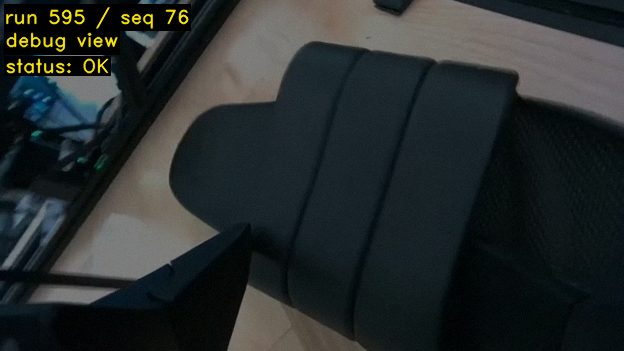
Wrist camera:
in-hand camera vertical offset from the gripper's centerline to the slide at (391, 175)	3 cm up
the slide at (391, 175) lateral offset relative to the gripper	1 cm right
